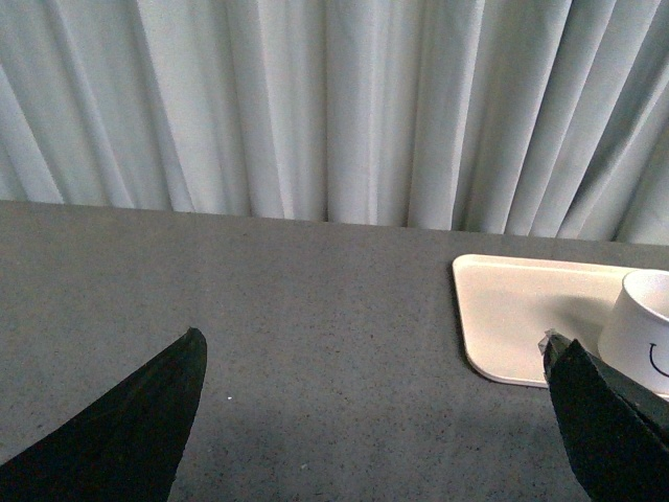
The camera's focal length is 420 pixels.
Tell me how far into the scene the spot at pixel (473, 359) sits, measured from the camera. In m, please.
I'd say 0.417 m.
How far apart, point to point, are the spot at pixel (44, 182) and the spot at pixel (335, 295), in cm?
It's about 56.9 cm.
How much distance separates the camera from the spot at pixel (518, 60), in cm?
Roughly 52.1 cm.
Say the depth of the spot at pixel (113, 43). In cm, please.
Approximately 58.5 cm.
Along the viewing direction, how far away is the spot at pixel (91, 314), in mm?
Looks like 484 mm.
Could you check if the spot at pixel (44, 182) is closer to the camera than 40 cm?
no
